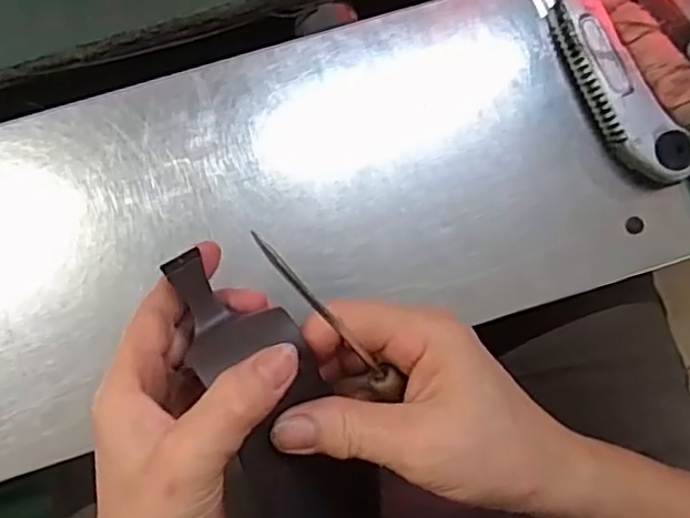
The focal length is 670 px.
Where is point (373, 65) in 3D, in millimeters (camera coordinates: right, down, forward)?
(17, -117, 403)

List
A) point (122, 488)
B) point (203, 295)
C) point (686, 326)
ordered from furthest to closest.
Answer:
point (686, 326) → point (203, 295) → point (122, 488)

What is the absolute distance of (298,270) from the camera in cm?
38.4

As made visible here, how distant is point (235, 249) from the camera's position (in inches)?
15.13

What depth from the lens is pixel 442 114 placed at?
0.402 m

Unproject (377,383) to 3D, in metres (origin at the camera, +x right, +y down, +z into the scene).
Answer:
(0.013, 0.052, 0.284)

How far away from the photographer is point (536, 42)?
0.412 m

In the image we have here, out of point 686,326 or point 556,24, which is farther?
point 686,326

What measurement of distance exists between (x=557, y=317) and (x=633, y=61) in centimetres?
15.8

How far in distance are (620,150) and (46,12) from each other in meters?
0.366

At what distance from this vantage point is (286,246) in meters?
0.384

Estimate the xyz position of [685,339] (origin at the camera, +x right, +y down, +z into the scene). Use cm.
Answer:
(62.7, 14.8, 127.5)

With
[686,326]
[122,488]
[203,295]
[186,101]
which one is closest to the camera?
[122,488]

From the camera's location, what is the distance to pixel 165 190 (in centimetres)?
38.6

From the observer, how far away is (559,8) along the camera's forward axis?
0.405 meters

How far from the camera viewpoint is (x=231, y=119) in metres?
0.393

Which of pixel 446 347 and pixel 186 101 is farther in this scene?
pixel 186 101

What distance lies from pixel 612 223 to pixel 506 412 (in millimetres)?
191

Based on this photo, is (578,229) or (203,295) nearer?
(203,295)

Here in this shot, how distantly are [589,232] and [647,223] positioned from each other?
0.130ft

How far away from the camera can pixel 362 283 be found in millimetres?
387

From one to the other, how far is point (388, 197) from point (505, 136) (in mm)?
80

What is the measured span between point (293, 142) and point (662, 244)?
234mm
